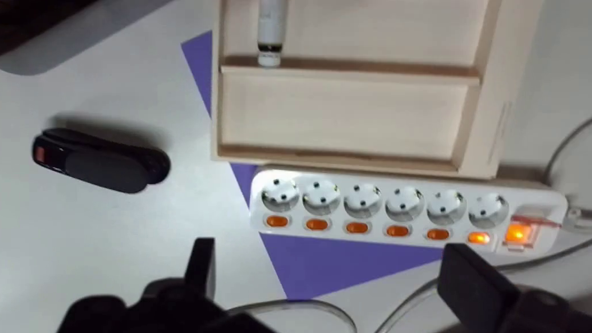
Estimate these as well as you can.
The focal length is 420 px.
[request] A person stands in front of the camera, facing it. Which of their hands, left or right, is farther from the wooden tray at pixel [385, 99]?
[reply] right
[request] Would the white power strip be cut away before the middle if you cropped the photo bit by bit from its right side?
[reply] yes
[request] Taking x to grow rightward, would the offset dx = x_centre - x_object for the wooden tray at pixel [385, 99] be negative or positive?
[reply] negative
